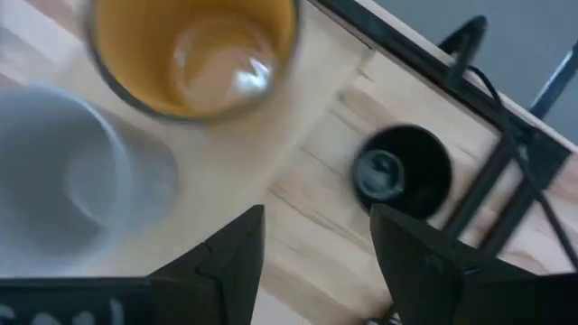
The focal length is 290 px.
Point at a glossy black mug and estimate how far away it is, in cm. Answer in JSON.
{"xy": [403, 171], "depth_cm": 38.8}
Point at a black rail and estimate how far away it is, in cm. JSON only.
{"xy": [486, 177], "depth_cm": 38.3}
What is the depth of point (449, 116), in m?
0.40
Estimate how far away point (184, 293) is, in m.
0.04
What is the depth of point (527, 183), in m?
0.39
